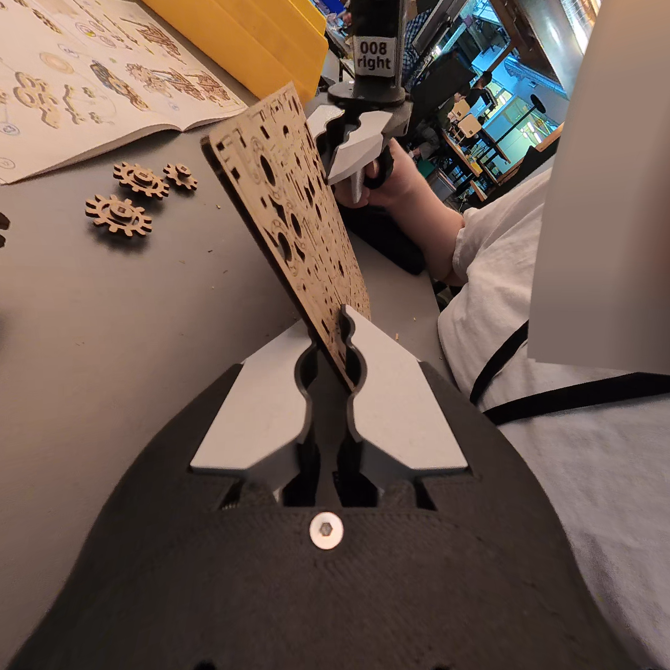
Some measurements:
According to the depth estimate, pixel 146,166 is 19.6 centimetres from the camera.
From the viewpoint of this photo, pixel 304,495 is 14.9 centimetres away.
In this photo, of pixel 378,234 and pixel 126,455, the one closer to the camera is pixel 126,455.
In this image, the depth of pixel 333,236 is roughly 17.8 centimetres.
